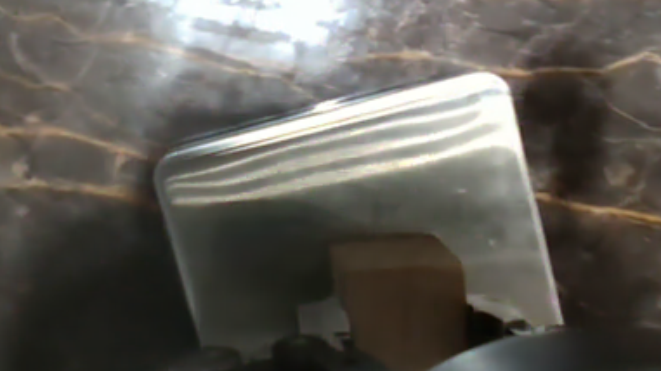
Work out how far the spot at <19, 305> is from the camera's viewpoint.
About 0.233 m

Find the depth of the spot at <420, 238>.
About 0.214 m

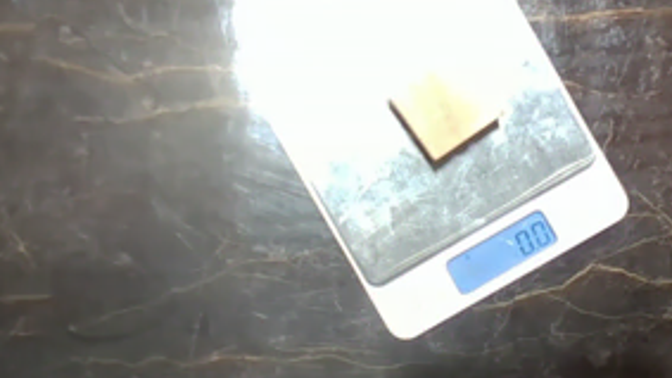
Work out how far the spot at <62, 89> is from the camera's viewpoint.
About 0.430 m

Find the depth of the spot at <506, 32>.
About 0.411 m

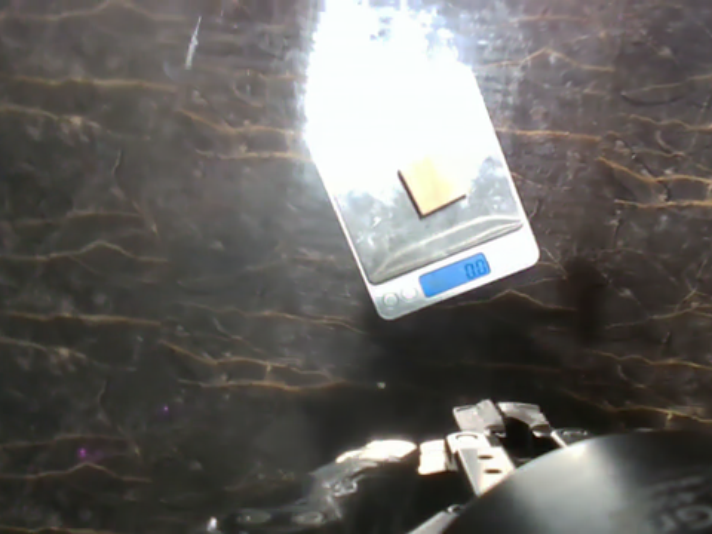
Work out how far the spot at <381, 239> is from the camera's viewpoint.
About 0.412 m

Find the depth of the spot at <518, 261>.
About 0.405 m

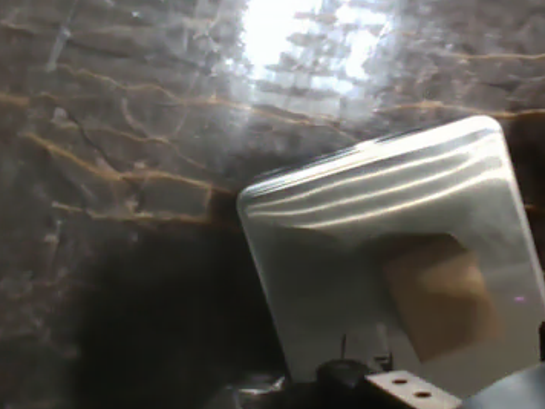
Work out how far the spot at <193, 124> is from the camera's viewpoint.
About 0.269 m

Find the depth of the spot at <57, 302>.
About 0.279 m

